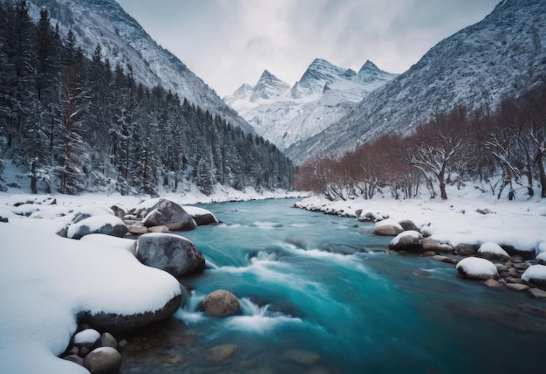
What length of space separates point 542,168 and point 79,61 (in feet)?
187

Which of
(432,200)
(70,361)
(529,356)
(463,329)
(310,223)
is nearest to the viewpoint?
(70,361)

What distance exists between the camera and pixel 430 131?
29.6 metres

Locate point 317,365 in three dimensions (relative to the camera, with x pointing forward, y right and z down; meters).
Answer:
(4.36, 0.77, 3.06)

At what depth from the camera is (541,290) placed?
22.7 feet

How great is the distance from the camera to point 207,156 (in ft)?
216

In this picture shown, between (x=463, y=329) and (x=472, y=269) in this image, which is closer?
(x=463, y=329)

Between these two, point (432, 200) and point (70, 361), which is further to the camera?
point (432, 200)

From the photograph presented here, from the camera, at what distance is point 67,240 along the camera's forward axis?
5.93 m

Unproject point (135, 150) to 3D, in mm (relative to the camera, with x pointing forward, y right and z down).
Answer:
(42250, -22880, -6029)

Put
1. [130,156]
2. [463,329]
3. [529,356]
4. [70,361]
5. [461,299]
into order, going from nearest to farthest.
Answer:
[70,361] < [529,356] < [463,329] < [461,299] < [130,156]

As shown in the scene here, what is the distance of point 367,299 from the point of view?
24.2 feet

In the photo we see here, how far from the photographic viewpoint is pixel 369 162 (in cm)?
3781

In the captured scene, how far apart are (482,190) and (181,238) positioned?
36561mm

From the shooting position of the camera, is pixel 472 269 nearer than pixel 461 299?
No

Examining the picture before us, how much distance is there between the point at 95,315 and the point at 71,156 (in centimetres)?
3004

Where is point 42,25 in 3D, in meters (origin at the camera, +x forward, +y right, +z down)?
(35.44, -32.23, -22.48)

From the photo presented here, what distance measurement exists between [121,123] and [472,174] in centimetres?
6296

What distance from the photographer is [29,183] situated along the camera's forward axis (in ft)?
81.3

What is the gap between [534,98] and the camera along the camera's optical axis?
22250 mm

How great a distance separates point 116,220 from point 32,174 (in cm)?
2035

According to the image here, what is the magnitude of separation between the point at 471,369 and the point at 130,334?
6.07m

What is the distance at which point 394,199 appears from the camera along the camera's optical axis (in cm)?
3809
